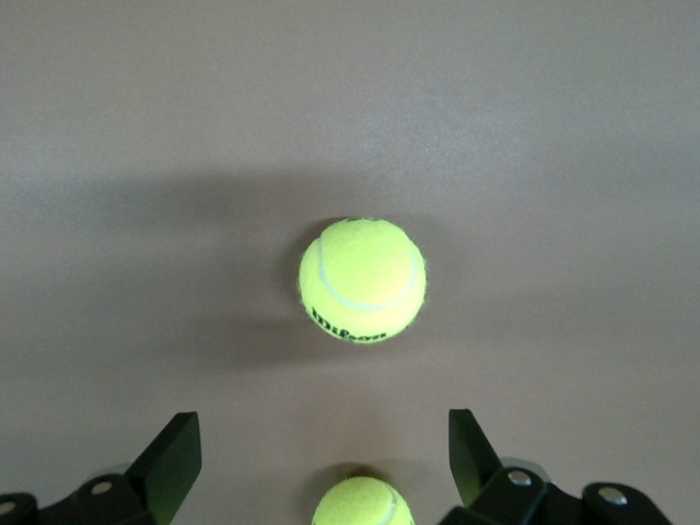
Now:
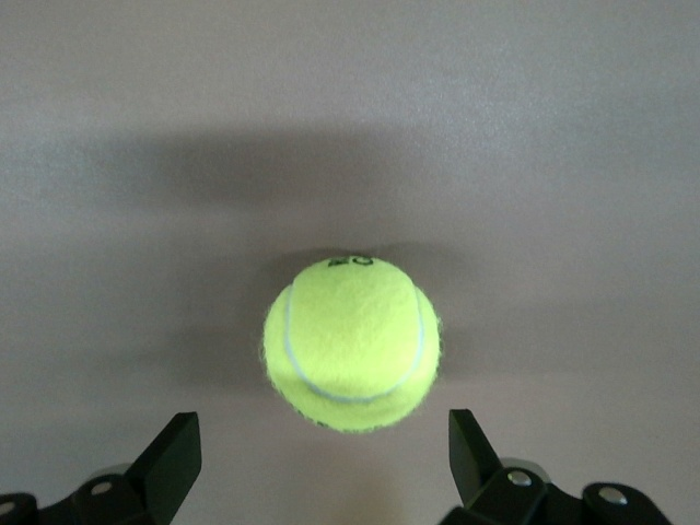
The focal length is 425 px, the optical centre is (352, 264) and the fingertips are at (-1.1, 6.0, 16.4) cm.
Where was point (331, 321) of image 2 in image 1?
[354, 253]
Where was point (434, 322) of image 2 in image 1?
[422, 262]
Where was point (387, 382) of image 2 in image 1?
[392, 295]
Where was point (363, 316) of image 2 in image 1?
[375, 250]
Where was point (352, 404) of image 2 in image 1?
[368, 311]
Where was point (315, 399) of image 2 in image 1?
[341, 309]
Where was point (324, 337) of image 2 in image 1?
[348, 264]
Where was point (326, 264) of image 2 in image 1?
[345, 221]
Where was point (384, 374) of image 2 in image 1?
[390, 289]
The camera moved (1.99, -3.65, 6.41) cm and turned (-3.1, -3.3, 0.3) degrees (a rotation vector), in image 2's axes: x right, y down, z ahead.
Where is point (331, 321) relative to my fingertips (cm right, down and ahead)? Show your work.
Same point in image 1: (354, 253)
Lens distortion: small
With the camera's turn undone = (354, 253) rotated by (3.1, 3.3, -0.3) degrees = (378, 230)
Disparity in y = 230 - 321 = -91 px
Pixels from centre = 230 - 264 = -34 px
Depth = (focal length · move down - pixels from centre · move ahead) / disparity = (425 · (-3.65) - (-34) · 6.41) / (-91) = (-1551.25 - (-217.94)) / (-91) = -1333.31 / (-91) = 14.7 cm
Right of the camera = (x - centre x) · depth / focal length = (331 - 352) · 14.7 / 425 = -0.7 cm
Down from the camera = (y - centre y) · depth / focal length = (321 - 264) · 14.7 / 425 = 2.0 cm
From the fingertips = (right, down, depth) - fingertips = (-0.7, 2.0, 14.7) - (-1.1, 6.0, 16.4) = (0.4, -4.0, -1.7) cm
Between the fingers? no
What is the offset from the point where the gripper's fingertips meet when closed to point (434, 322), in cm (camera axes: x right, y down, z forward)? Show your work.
Same point in image 1: (422, 262)
Lens distortion: small
With the camera's turn undone = (422, 262) rotated by (3.1, 3.3, -0.3) degrees = (447, 238)
Disparity in y = 238 - 322 = -84 px
Pixels from centre = 238 - 264 = -26 px
Depth = (focal length · move down - pixels from centre · move ahead) / disparity = (425 · (-3.65) - (-26) · 6.41) / (-84) = (-1551.25 - (-166.66)) / (-84) = -1384.59 / (-84) = 16.5 cm
Right of the camera = (x - centre x) · depth / focal length = (434 - 352) · 16.5 / 425 = 3.2 cm
Down from the camera = (y - centre y) · depth / focal length = (322 - 264) · 16.5 / 425 = 2.3 cm
From the fingertips = (right, down, depth) - fingertips = (3.2, 2.3, 16.5) - (-1.1, 6.0, 16.4) = (4.3, -3.7, 0.1) cm
Between the fingers? no
